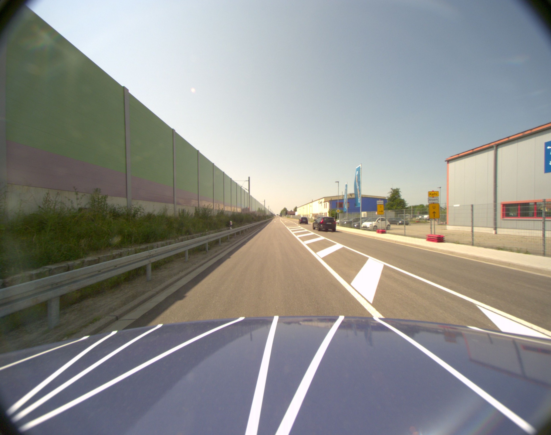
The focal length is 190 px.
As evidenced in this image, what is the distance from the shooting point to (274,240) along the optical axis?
44.8ft

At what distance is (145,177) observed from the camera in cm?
921

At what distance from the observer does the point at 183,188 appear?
13.0 metres

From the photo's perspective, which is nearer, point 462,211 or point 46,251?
point 46,251

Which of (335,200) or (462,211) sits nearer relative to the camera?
(462,211)

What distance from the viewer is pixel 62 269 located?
14.3ft

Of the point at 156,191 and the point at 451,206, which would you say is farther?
the point at 451,206

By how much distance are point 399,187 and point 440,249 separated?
179 ft

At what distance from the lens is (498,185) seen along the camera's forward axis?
15731 millimetres

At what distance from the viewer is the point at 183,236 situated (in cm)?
1028

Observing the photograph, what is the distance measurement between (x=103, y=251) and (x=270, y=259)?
5.24 metres

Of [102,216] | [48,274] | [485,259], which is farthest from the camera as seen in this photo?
[485,259]

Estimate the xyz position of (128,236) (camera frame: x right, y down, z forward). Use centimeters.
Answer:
(-504, 58, 659)

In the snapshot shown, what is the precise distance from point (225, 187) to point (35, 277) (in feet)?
67.2

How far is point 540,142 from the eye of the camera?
13209mm

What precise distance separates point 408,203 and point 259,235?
2097 inches

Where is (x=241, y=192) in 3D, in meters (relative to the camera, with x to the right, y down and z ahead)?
(-6.16, -4.79, 33.87)

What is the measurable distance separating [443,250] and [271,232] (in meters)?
14.1

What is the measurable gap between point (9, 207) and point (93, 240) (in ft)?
5.47

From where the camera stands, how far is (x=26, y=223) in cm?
451

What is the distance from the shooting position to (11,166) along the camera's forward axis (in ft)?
15.0

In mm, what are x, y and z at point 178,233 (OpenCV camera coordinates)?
(-5124, 710, 10138)

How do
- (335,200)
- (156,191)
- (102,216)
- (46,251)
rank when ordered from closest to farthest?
1. (46,251)
2. (102,216)
3. (156,191)
4. (335,200)
